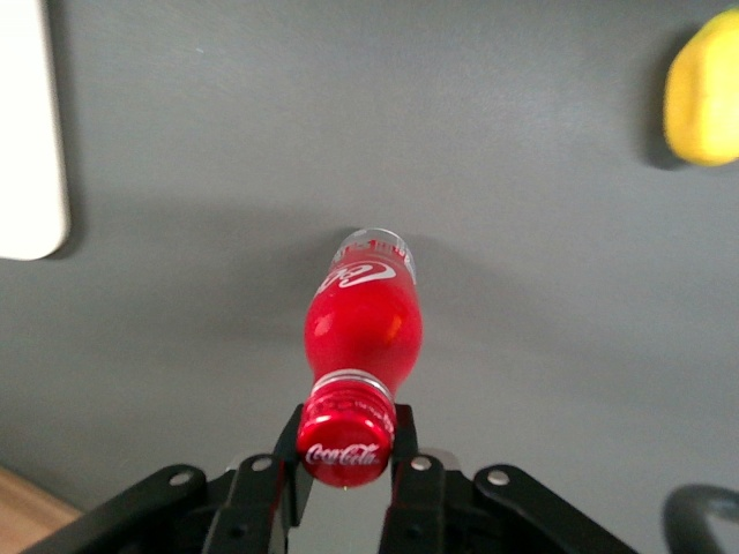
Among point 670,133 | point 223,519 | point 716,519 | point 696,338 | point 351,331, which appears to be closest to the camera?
point 223,519

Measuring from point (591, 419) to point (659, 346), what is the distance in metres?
0.08

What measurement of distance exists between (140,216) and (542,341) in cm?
32.2

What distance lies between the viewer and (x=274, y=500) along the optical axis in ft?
0.33

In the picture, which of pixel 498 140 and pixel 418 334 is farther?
pixel 498 140

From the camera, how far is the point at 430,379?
361 millimetres

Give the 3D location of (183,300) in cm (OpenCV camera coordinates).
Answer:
(-15.2, 1.8, 35.1)

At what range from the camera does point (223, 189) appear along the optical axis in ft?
1.06

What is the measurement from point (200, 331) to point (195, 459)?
128 mm

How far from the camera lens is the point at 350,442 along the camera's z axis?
0.12 meters

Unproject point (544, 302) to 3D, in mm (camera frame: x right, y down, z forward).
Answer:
(129, 19, 337)

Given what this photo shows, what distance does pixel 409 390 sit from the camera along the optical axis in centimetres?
36.4

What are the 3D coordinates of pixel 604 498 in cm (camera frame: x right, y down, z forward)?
(20.3, 19.5, 38.9)

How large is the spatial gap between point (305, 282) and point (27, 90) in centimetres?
23.4

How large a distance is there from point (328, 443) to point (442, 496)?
0.03 metres

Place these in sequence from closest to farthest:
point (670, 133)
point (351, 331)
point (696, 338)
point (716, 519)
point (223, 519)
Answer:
point (223, 519)
point (351, 331)
point (670, 133)
point (696, 338)
point (716, 519)

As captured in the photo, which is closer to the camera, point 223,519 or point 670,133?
point 223,519

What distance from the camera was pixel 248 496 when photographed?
0.10 m

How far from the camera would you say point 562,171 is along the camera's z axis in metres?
0.31

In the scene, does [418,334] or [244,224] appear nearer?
[418,334]

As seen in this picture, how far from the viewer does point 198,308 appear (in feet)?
1.16

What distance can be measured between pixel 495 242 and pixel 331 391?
0.762 feet

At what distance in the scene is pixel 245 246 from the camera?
33.5 cm
